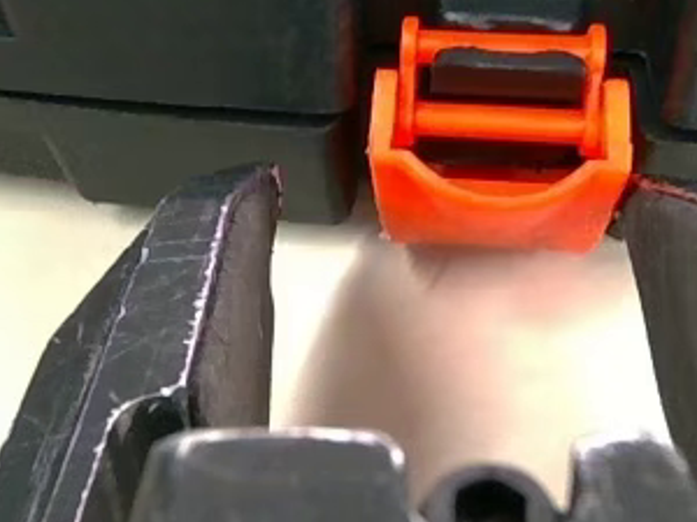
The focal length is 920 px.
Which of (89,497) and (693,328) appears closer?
(89,497)

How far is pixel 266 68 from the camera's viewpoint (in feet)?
0.332

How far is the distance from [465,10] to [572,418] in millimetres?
54

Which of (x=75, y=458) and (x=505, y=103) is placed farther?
(x=505, y=103)

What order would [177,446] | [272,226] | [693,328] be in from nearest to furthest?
1. [177,446]
2. [693,328]
3. [272,226]

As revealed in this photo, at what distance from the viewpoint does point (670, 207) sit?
0.315ft

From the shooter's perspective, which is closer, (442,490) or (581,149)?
(442,490)

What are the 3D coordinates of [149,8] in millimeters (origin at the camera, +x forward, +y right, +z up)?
(98, -21, 27)

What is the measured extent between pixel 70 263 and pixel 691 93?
9.0cm

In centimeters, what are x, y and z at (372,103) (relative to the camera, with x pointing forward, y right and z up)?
(11.2, 0.3, 2.0)

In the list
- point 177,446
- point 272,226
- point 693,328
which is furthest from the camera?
point 272,226

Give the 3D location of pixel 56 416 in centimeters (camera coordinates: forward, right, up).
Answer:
(6.3, -1.9, -1.0)

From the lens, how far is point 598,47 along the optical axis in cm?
9.8

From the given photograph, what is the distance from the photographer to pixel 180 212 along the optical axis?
0.089 meters

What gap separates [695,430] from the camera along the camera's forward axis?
84 mm

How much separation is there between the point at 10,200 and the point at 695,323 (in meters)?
0.105

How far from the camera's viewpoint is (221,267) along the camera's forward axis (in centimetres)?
7.6

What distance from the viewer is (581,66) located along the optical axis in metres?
0.098

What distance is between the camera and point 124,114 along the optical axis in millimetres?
110

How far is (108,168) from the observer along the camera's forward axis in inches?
4.79

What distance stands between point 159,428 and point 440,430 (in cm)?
6.1

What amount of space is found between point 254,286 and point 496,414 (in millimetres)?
43
